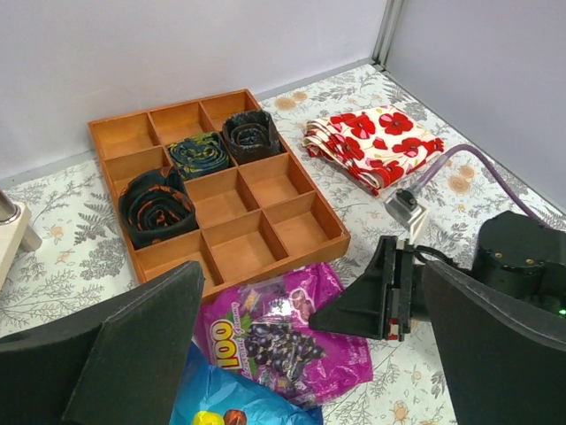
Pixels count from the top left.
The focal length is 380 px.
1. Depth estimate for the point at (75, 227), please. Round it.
54 centimeters
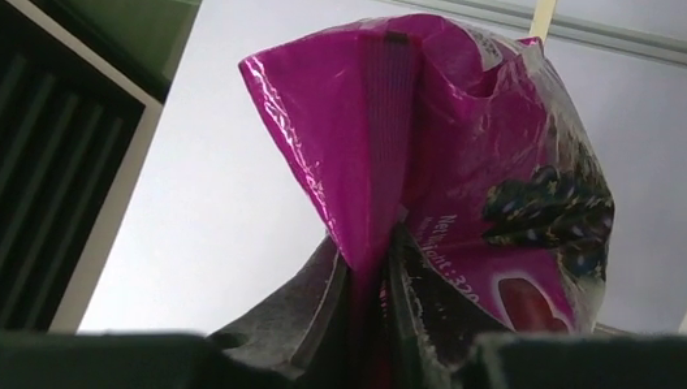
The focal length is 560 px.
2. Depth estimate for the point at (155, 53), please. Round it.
236 centimeters
